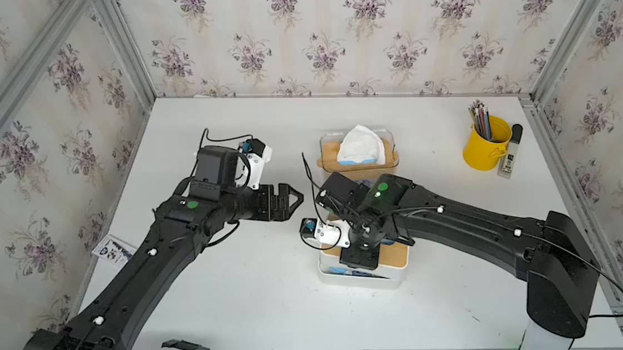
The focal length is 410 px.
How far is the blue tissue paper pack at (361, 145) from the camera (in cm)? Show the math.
Real span ≈ 10.4 cm
Endpoints: (339, 145), (383, 145)
Span in the image = 383 − 339 = 44 px
Distance from the camera = focal length × real span ÷ span in the image = 410 × 10.4 ÷ 44 = 96.9 cm
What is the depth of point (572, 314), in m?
0.449
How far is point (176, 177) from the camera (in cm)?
63.8
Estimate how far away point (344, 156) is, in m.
0.998
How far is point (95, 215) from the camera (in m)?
0.987
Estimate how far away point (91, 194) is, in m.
0.973
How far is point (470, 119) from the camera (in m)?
0.993
